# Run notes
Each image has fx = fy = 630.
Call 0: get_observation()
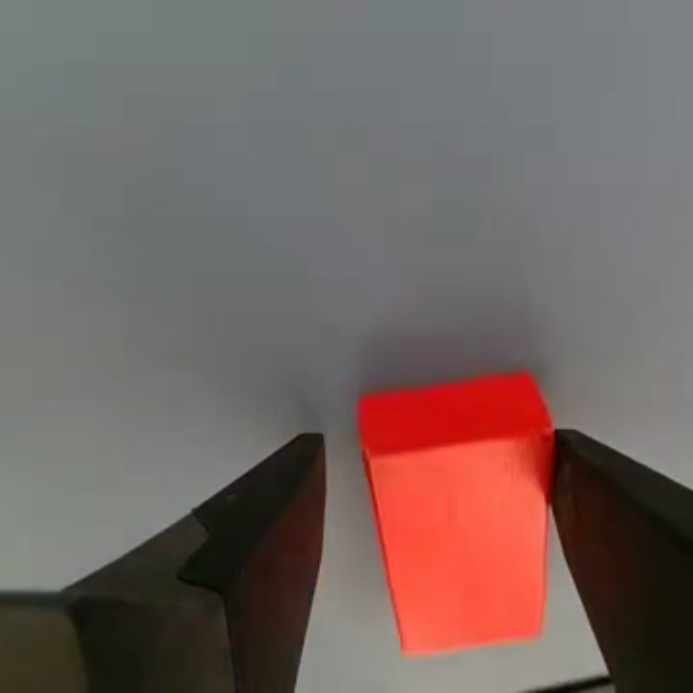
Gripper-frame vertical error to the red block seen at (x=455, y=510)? 0.6 centimeters down.
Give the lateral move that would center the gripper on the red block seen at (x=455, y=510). 0.4 centimeters right.
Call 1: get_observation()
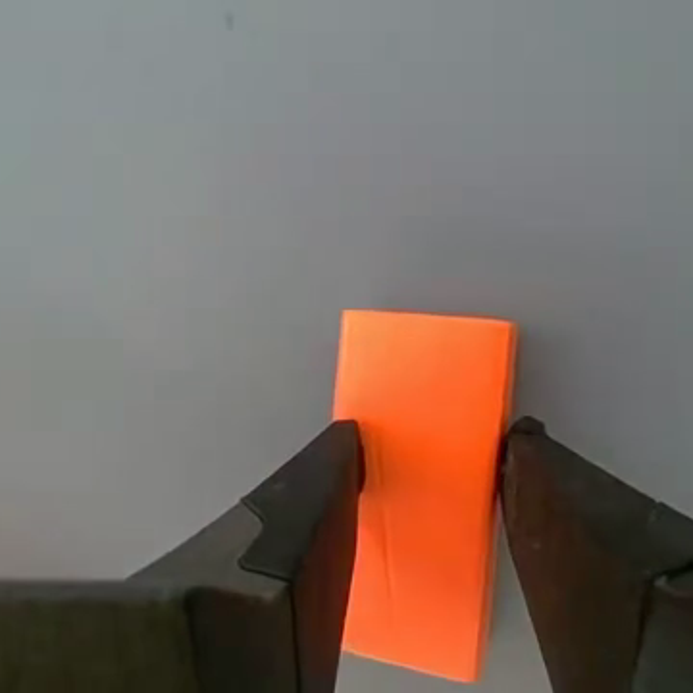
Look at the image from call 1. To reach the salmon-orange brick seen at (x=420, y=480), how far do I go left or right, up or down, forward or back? 0.2 centimeters left, then 0.1 centimeters down, then 0.5 centimeters back.
